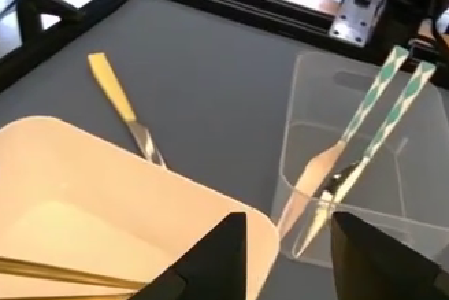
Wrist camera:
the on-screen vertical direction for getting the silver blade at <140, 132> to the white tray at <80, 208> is down
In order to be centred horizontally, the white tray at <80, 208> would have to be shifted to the right.
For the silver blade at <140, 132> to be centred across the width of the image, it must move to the right.
